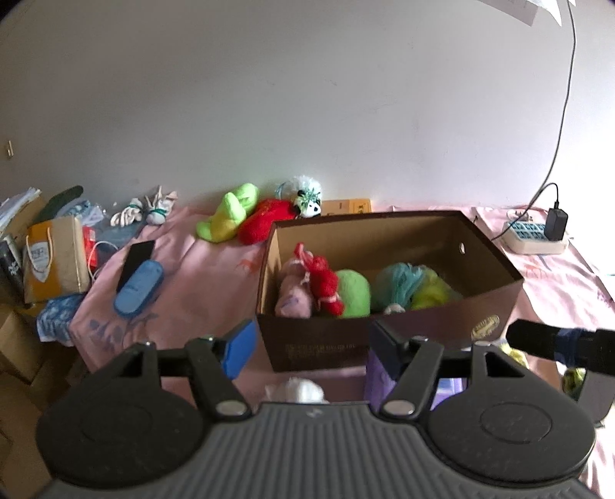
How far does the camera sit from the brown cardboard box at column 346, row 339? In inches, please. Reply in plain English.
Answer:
Relative to the camera, the brown cardboard box at column 346, row 339 sits at a depth of 11.3 in.
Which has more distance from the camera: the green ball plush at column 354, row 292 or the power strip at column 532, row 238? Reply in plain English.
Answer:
Of the power strip at column 532, row 238 and the green ball plush at column 354, row 292, the one farther from the camera is the power strip.
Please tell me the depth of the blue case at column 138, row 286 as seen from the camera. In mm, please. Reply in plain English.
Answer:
The blue case at column 138, row 286 appears at a camera distance of 473 mm.
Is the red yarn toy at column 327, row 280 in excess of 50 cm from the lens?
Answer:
no
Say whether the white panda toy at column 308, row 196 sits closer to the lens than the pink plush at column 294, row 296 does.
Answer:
no
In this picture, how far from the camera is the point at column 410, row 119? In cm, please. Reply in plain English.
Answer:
From the lens, the point at column 410, row 119 is about 59.8 cm away.
